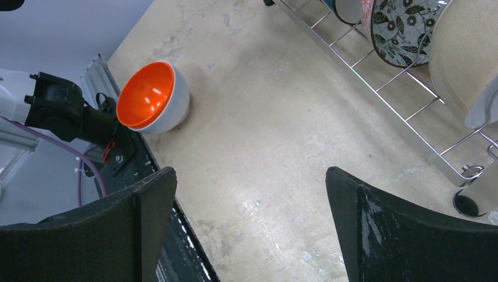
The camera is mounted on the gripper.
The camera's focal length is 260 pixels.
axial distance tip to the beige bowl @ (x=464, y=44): 5.1cm
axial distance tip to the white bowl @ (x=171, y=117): 18.2cm
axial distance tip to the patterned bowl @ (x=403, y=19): 15.8cm
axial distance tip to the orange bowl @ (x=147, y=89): 25.5cm
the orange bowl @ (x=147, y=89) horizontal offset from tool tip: 17.5cm to the left
